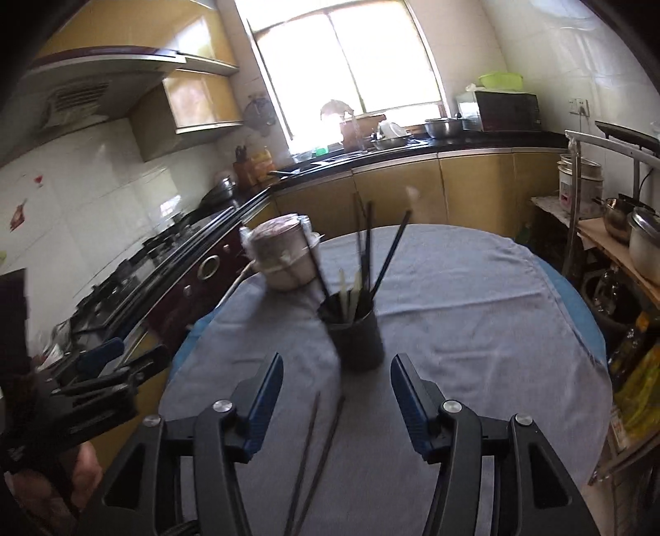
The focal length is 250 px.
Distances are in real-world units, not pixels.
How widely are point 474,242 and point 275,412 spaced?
573mm

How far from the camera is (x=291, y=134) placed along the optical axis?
1562mm

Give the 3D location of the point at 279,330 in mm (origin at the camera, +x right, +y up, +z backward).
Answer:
(-111, -81, -507)

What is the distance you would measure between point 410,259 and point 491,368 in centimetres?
34.1

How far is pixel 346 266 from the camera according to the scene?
0.636 m

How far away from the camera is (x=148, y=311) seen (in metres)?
0.495

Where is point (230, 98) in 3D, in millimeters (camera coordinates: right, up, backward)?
(-722, 1342, -1278)

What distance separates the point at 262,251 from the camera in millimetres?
561

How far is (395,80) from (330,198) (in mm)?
1060

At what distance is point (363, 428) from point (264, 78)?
198.8cm

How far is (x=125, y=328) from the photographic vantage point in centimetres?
42.3

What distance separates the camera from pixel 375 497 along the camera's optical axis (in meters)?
0.212

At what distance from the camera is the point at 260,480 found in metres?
0.257

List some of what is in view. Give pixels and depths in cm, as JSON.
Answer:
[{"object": "bench", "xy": [474, 330], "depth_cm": 35.6}, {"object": "dark utensil holder", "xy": [357, 338], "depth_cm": 32.5}, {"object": "chopsticks", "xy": [324, 457], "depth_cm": 27.1}]

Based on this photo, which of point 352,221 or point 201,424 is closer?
point 201,424

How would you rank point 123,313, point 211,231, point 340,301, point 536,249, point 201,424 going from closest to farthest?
1. point 201,424
2. point 340,301
3. point 123,313
4. point 211,231
5. point 536,249

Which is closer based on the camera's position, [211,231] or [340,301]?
[340,301]

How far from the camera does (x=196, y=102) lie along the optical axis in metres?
0.957
